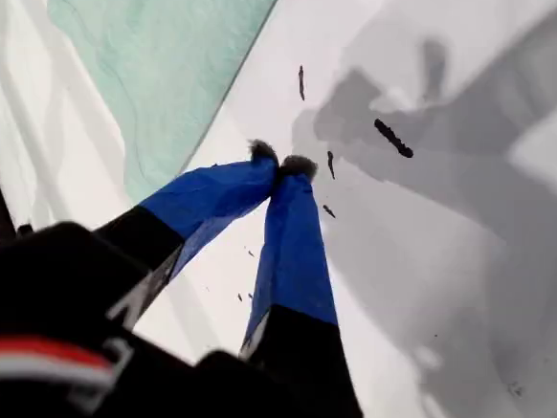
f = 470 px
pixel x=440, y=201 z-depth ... 14.0 cm.
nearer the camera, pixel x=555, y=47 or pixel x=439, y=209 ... Pixel x=555, y=47.
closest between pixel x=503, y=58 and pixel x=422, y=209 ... Pixel x=503, y=58.
